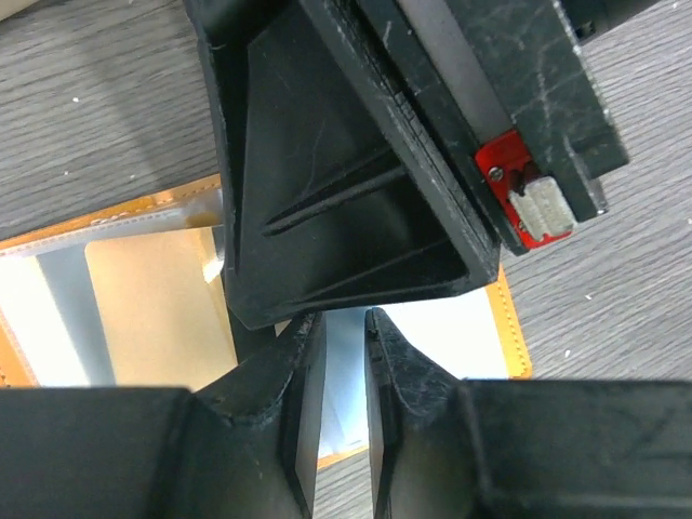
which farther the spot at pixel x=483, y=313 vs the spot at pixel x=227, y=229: the spot at pixel x=483, y=313
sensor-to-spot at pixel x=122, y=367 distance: 13.5 centimetres
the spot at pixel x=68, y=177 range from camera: 13.5 centimetres
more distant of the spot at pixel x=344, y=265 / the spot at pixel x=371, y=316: the spot at pixel x=371, y=316
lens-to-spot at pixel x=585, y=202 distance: 6.3 centimetres
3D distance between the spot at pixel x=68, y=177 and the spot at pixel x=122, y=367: 5.7 centimetres
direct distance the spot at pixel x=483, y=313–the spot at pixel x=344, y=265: 8.5 centimetres
